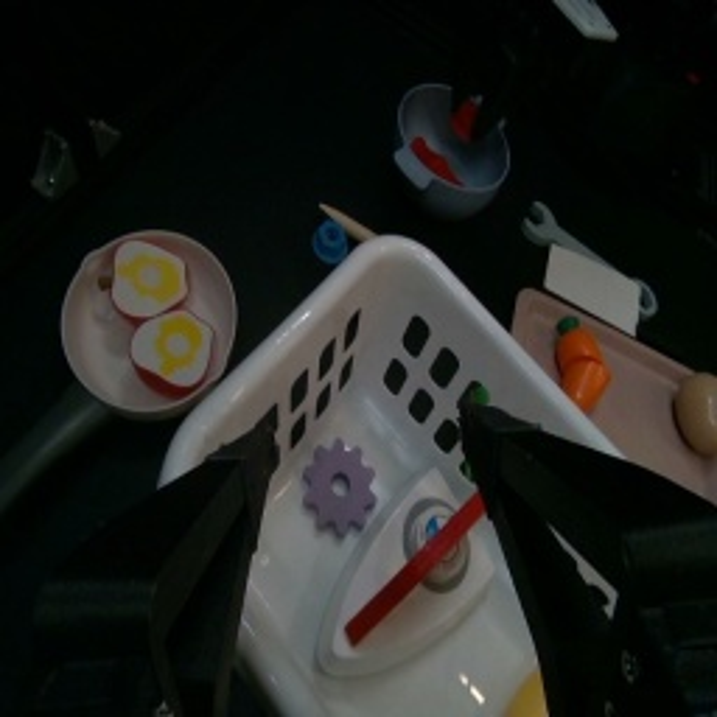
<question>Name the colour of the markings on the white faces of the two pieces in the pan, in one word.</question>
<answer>yellow</answer>
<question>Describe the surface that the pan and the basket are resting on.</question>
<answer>a dark, nearly black surface</answer>
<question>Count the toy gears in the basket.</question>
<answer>one gear</answer>
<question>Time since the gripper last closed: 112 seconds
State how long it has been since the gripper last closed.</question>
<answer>112 seconds</answer>
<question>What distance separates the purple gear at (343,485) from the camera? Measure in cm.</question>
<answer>around 30.6 centimetres</answer>
